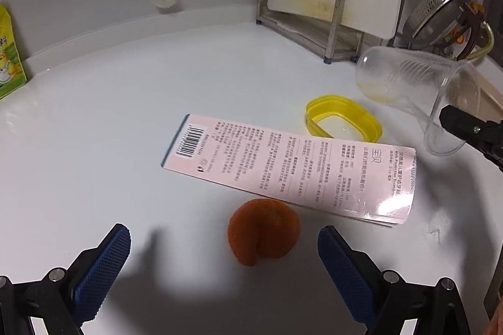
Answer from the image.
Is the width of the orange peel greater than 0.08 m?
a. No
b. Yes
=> a
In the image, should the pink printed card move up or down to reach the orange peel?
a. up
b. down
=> b
